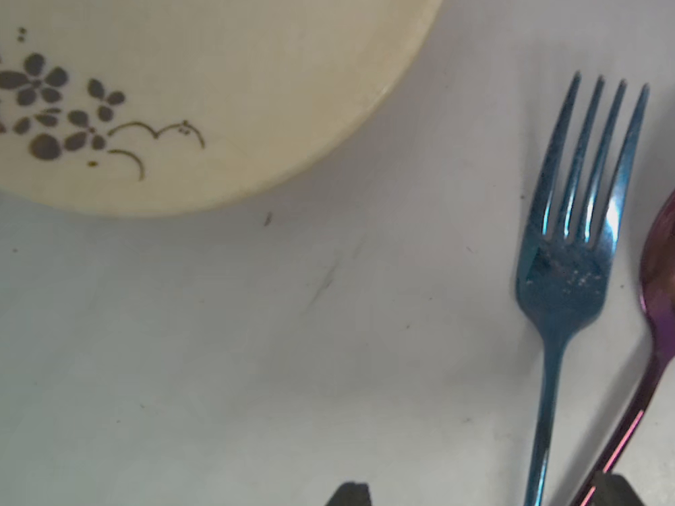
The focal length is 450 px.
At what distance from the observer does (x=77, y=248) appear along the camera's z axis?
0.14 m

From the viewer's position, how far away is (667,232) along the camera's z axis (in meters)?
0.09

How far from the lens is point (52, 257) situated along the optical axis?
0.14 meters

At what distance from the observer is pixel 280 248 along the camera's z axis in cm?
12.7

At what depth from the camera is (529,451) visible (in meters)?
0.11

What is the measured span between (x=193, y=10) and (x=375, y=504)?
5.07 inches

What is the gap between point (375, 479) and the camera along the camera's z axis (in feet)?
0.41

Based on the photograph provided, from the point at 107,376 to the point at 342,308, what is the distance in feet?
0.22

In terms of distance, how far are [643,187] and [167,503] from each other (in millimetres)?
153

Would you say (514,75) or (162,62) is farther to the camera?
(162,62)

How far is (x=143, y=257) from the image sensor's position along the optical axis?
0.14 m

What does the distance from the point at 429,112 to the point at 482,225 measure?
3.0cm

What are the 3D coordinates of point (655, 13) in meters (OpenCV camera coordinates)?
(0.076, -0.055, 0.093)

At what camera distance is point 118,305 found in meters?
0.14

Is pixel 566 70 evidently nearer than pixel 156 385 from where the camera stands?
Yes

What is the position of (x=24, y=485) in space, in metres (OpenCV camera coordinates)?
(-0.084, 0.061, 0.156)

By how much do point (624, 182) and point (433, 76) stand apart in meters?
0.05

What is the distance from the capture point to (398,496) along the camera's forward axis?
0.12 metres

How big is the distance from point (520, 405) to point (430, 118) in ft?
0.24

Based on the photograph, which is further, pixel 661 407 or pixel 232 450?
pixel 232 450

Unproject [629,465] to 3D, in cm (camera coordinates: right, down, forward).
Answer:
(7.6, 5.3, 10.6)
